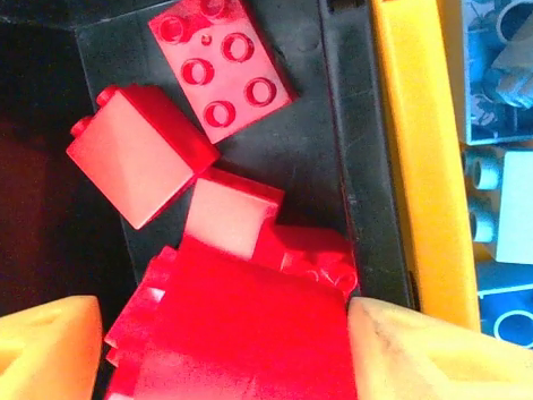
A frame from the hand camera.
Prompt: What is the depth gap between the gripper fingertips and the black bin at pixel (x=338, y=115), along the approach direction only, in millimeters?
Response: Around 14 mm

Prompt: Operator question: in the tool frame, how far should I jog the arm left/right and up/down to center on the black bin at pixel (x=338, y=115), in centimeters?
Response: 2.2 cm right, 4.1 cm up

